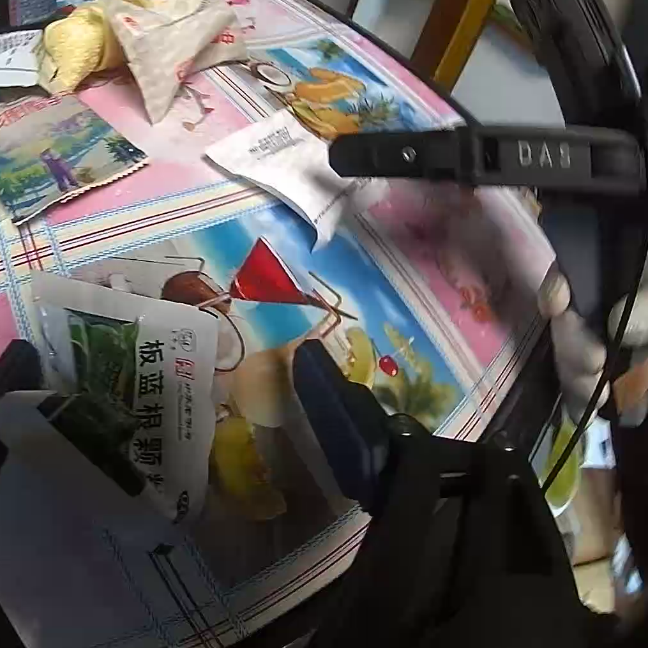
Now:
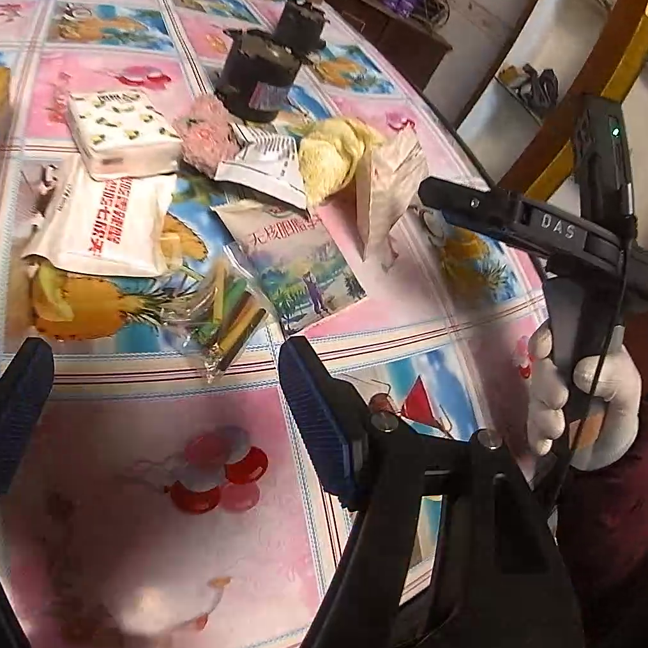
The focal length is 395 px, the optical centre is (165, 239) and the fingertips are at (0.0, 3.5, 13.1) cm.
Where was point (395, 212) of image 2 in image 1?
[177, 58]
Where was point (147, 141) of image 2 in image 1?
out of view
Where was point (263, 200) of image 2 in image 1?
[3, 98]
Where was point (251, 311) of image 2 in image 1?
out of view
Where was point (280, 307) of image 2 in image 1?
[2, 195]
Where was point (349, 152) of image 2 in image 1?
[98, 16]
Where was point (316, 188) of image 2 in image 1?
[68, 66]
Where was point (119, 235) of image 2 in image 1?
out of view
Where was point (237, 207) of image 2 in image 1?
out of view
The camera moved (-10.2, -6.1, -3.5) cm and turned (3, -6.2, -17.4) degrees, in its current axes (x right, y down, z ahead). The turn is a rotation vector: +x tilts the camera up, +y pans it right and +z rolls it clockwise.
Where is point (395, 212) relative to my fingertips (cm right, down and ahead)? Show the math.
Match in image 1: (177, 58)
Lens distortion: too large to triangulate
Estimated depth ≈ 23.7 cm
Right of the camera ≈ 15.8 cm
Down from the camera ≈ -1.8 cm
From the fingertips = (right, down, depth) − fingertips = (15.8, -1.8, 23.7) − (0.0, 3.5, 13.1) = (15.8, -5.3, 10.6) cm
Would closing now pinch that exact spot? no
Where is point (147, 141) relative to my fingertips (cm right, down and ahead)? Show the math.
Match in image 1: out of view, so can't triangulate
Estimated depth ≈ 21.3 cm
Right of the camera = (x − centre x) × depth / focal length = (147 − 165) × 21.3 / 395 = -1.0 cm
Down from the camera = (y − centre y) × depth / focal length = (141 − 239) × 21.3 / 395 = -5.3 cm
From the fingertips = (right, down, depth) − fingertips = (-1.0, -5.3, 21.3) − (0.0, 3.5, 13.1) = (-1.0, -8.8, 8.2) cm
Would closing now pinch that exact spot? no
